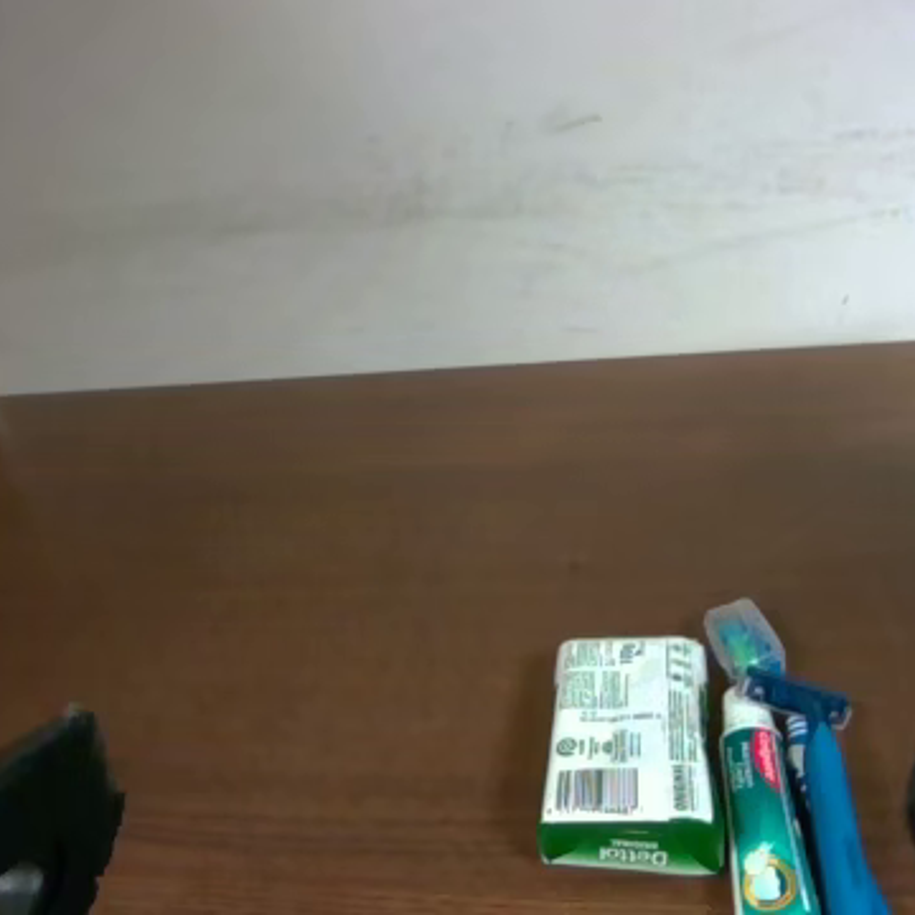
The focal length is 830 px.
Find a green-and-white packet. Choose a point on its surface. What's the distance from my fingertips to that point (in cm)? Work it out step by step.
Where the fingertips would meet: at (509, 751), depth ≈ 9.5 cm
Green-and-white packet: at (629, 758), depth ≈ 26.4 cm
Forward = object depth − fingertip depth = 26.4 − 9.5 = 16.9 cm
Right of the fingertips ≈ 3.7 cm
Down from the fingertips ≈ 6.2 cm
Distance = √(forward² + right² + down²) = √(16.9² + 3.7² + 6.2²) = 18.4 cm
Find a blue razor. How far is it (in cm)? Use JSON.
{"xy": [824, 779], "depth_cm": 26.2}
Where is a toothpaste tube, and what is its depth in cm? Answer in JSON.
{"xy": [766, 819], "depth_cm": 25.3}
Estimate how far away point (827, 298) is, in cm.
58.4
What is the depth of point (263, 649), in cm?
38.0
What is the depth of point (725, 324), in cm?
60.1
